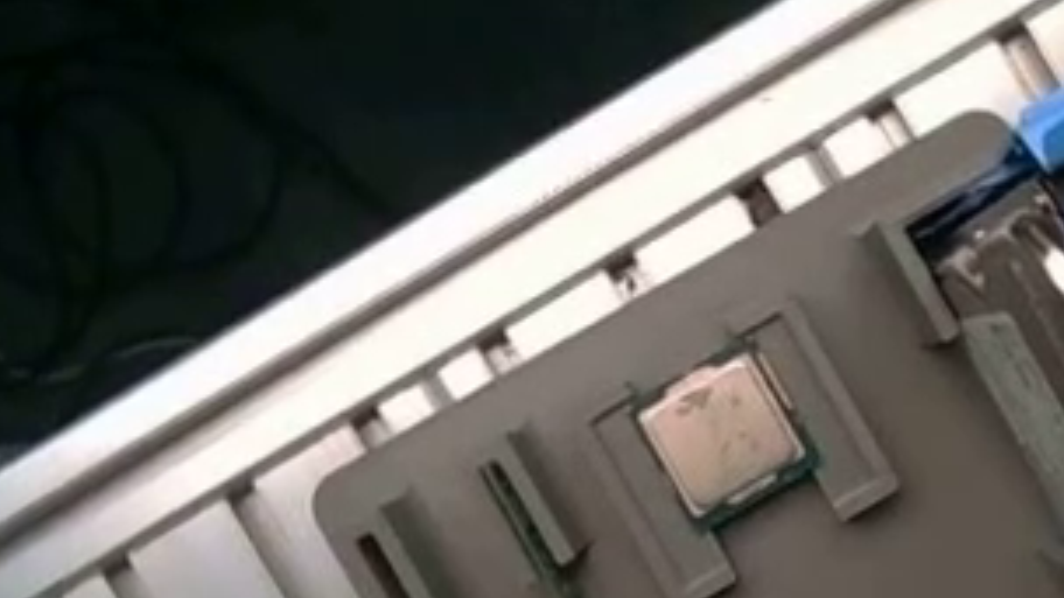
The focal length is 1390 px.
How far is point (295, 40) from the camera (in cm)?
116.5
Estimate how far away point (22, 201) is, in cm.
118.3
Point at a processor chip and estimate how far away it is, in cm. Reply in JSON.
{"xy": [722, 435], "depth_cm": 34.6}
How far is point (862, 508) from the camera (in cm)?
34.8
